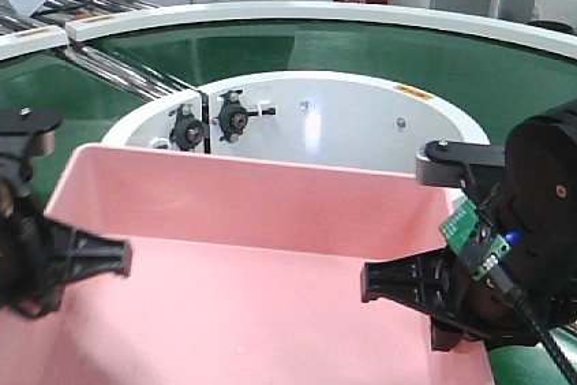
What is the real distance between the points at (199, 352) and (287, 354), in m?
0.07
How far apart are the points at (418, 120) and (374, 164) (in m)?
0.16
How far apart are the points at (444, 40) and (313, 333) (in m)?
1.33
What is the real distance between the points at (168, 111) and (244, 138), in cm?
20.3
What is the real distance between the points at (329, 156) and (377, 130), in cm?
12.6
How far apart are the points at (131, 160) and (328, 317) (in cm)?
22.2
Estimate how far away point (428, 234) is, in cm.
61.2
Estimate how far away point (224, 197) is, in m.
0.62
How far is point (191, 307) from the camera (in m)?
0.58
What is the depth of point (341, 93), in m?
1.34
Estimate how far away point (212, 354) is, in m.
0.54
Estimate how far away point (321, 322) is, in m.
0.58
